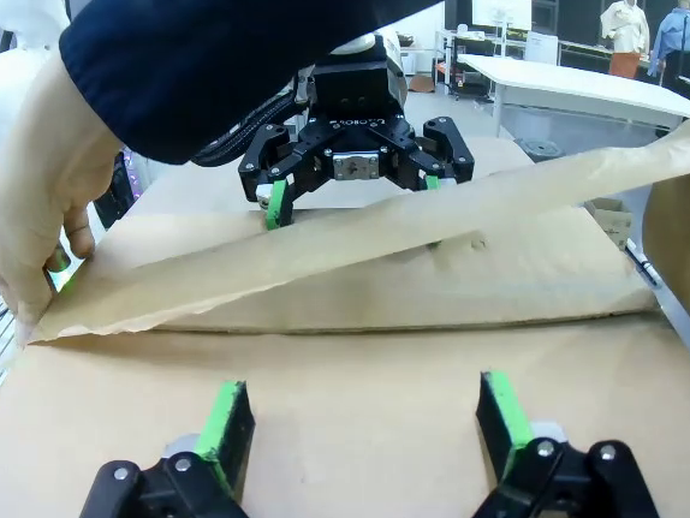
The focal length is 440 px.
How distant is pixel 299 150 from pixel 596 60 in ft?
18.91

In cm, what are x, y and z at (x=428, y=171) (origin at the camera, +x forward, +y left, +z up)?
(26.0, -5.1, 5.4)

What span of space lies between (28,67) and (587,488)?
2.254 feet

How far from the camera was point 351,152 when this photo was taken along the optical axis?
27.9 cm

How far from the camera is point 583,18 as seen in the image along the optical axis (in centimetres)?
449.3

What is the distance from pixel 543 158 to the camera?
1925mm

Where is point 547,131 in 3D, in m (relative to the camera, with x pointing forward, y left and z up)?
(3.616, -1.882, 1.190)

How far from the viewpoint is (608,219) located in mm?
1926

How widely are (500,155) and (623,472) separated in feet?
2.15

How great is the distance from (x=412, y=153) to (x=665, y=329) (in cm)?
19.2

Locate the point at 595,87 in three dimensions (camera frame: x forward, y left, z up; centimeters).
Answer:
(131.3, -91.3, 63.0)

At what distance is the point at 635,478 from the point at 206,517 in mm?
98

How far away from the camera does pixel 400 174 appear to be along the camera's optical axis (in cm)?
28.7

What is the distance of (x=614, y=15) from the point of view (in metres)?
3.84

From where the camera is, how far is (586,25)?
4.54 meters

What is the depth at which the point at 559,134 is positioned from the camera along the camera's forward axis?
357.8 cm

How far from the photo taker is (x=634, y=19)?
3.73m

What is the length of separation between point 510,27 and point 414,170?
4095 millimetres
